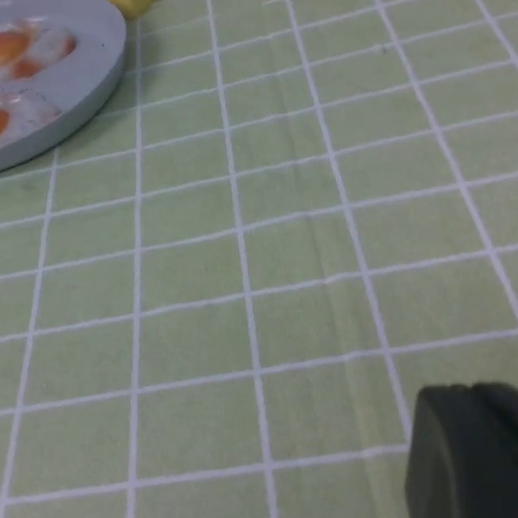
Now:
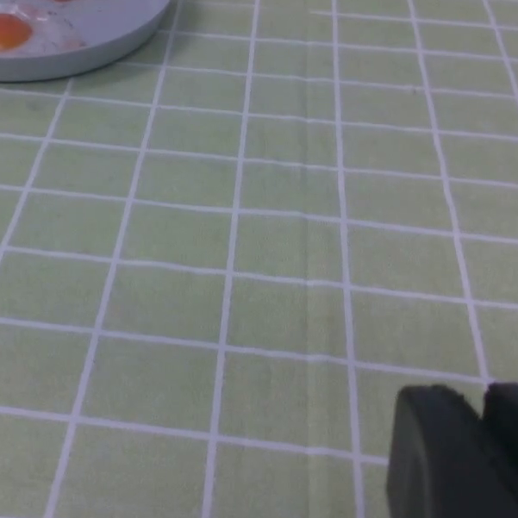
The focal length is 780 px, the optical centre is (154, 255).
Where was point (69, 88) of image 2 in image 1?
[56, 158]
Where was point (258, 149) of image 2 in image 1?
[246, 160]
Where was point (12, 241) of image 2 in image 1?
[38, 325]
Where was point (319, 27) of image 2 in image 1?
[274, 16]
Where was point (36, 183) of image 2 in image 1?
[47, 261]
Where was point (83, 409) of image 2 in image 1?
[138, 472]
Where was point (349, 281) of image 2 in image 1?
[366, 266]
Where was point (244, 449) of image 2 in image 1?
[300, 468]
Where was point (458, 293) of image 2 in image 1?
[478, 245]
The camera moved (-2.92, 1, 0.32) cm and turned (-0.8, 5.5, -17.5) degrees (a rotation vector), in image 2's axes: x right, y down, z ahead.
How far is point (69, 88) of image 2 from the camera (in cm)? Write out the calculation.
Same point in image 1: (56, 158)
Lens distortion: small
Corrected for the turn = (56, 158) rotated by (0.8, -5.5, 17.5) degrees = (16, 109)
Shift in x = 16 − 69 = -53 px
Pixels from centre = 16 − 154 = -138 px
Depth = (focal length × move right − pixels from centre × move ahead) / shift = (780 × (-2.92) − (-138) × 0.32) / (-53) = (-2277.6 − (-44.16)) / (-53) = -2233.44 / (-53) = 42.1 cm
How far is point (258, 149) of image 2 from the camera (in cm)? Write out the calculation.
Same point in image 1: (246, 160)
Lens distortion: small
Corrected for the turn = (246, 160) rotated by (0.8, -5.5, 17.5) degrees = (198, 170)
Shift in x = 198 − 258 = -60 px
Pixels from centre = 198 − 154 = 44 px
Depth = (focal length × move right − pixels from centre × move ahead) / shift = (780 × (-2.92) − 44 × 0.32) / (-60) = (-2277.6 − 14.08) / (-60) = -2291.68 / (-60) = 38.2 cm
